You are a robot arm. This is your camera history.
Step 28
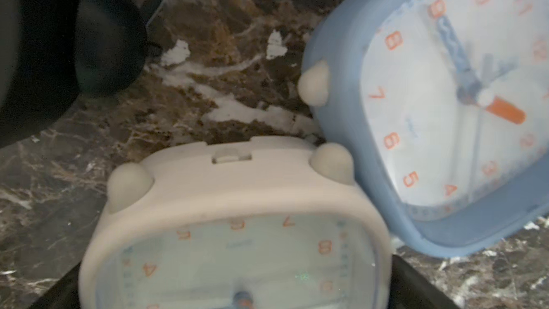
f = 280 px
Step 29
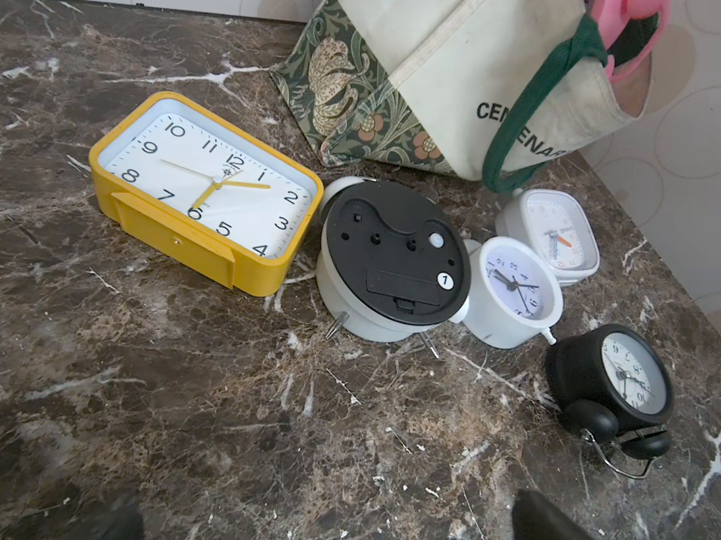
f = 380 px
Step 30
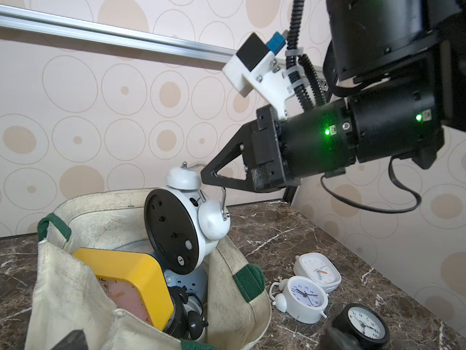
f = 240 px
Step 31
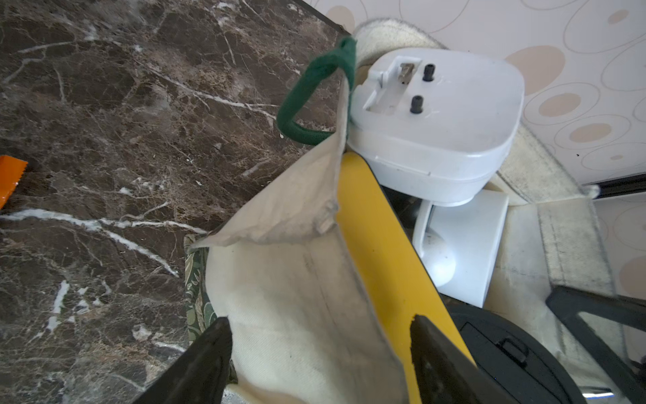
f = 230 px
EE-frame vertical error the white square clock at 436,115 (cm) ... up 7.2
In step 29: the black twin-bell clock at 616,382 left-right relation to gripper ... right
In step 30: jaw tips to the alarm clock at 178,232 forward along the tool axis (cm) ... 19.7
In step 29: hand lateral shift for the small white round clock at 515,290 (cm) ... right 16.7
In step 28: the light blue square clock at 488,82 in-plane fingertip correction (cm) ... right 8.4, then up 5.5
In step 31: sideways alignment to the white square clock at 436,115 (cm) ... right 6.3
